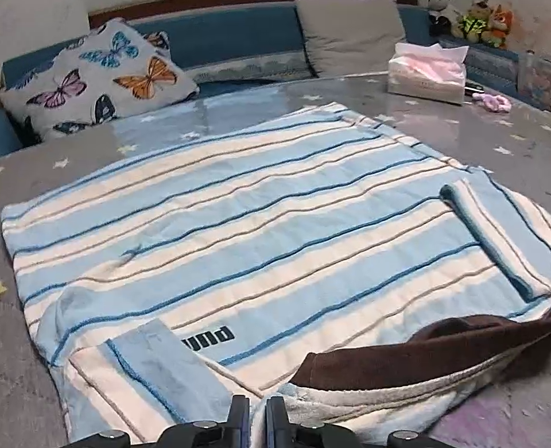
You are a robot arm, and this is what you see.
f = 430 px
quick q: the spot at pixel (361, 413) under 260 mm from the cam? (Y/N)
Y
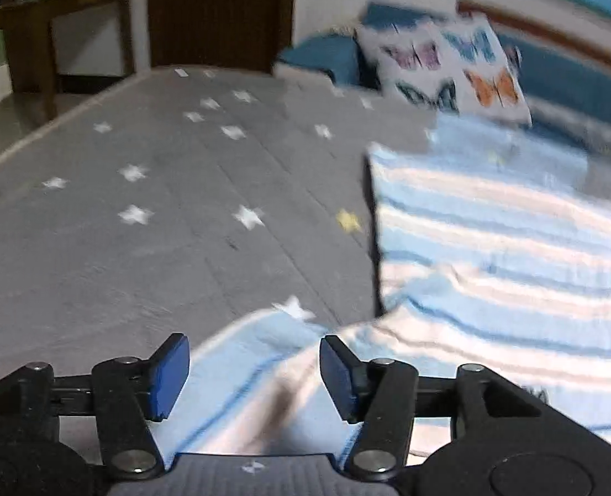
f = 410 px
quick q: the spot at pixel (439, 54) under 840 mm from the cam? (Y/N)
N
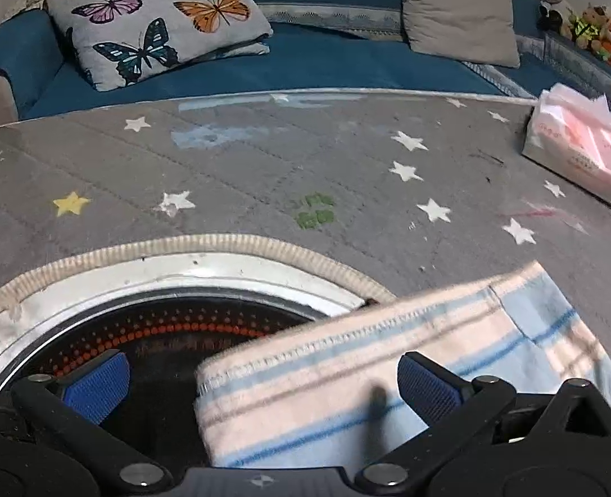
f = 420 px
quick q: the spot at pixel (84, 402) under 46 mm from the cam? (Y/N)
N
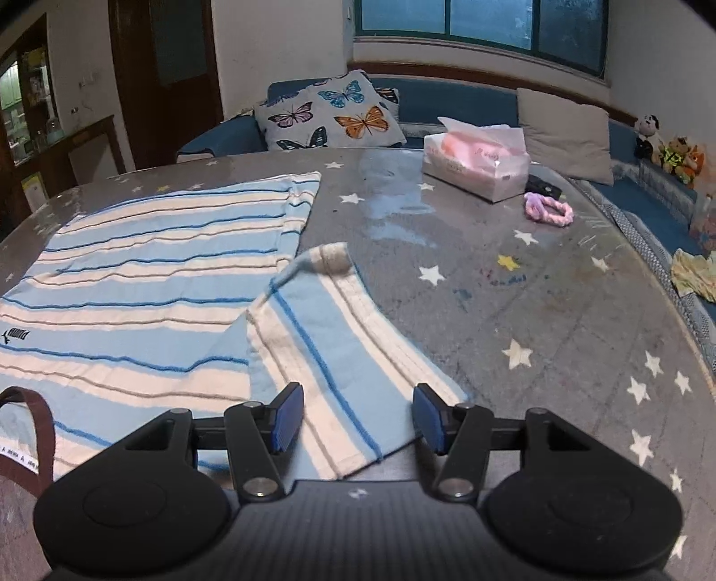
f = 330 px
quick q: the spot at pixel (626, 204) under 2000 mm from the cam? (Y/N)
Y
